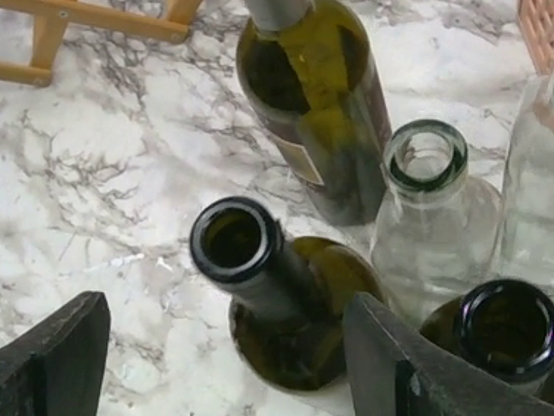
The image puts point (402, 132) at a depth of 23 centimetres.
Looking through the camera, point (290, 22) is about 31 centimetres away.
The camera is separated from point (410, 80) by 53 centimetres.
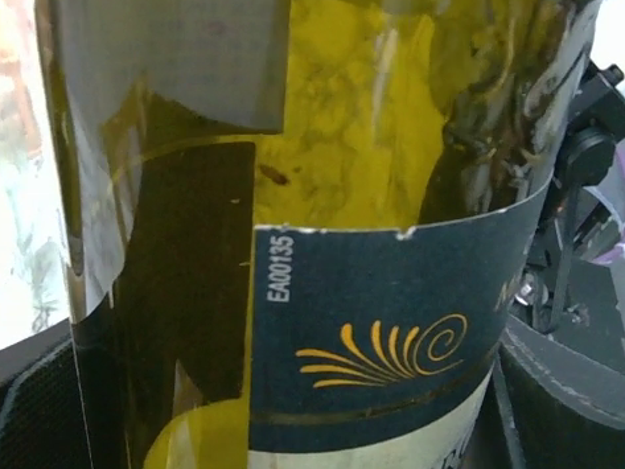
The image puts point (620, 9) at a depth of 36 centimetres.
Looking through the camera, point (533, 122) is about 6 centimetres away.
The camera is separated from point (107, 297) by 7 centimetres.
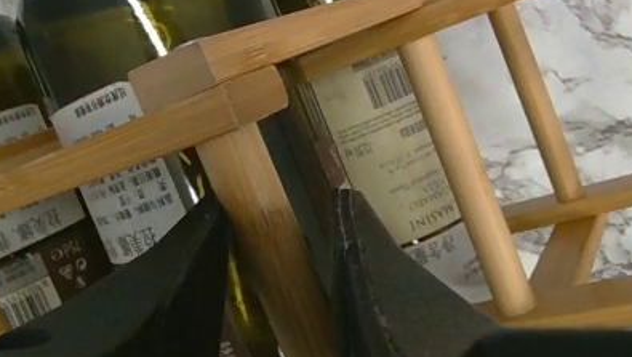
The image puts point (263, 295) at a depth of 14 centimetres.
Looking through the camera, point (298, 276) is about 14 centimetres away.
The camera is separated from point (301, 255) by 14 centimetres.
